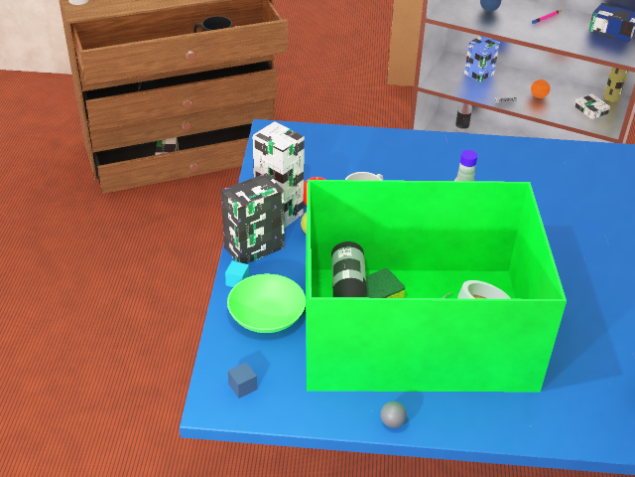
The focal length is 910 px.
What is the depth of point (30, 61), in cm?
354.0
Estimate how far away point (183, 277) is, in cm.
273.0
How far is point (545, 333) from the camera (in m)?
1.461
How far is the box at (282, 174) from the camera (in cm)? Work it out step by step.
Real span ≈ 9.7 cm
Endpoints: (254, 174), (303, 174)
Span in the image = 303 − 254 = 49 px
Depth = focal length × real span ÷ span in the image = 910 × 9.7 ÷ 49 = 180.1 cm
